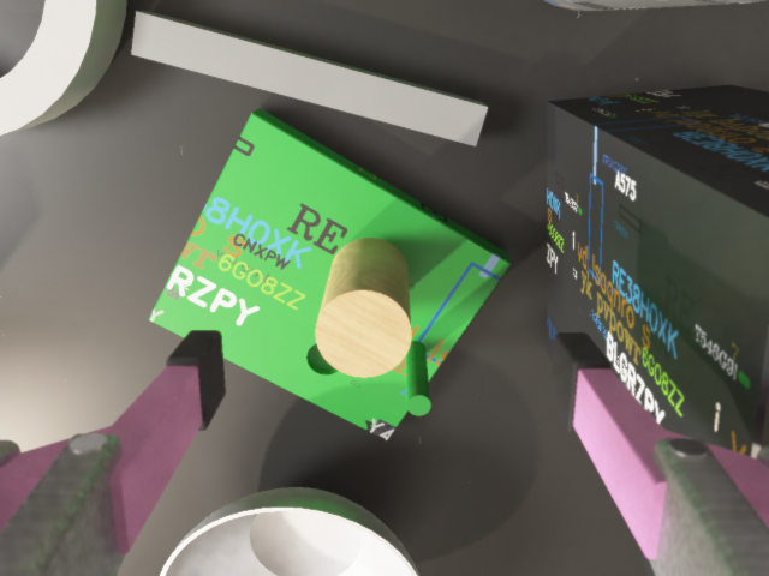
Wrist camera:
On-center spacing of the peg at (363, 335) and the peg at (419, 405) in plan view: 3.4 cm
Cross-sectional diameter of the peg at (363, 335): 2.8 cm
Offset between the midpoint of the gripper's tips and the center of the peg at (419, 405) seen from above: 5.0 cm
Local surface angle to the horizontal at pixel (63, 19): 0 degrees
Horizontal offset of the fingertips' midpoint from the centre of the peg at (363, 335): 2.0 cm
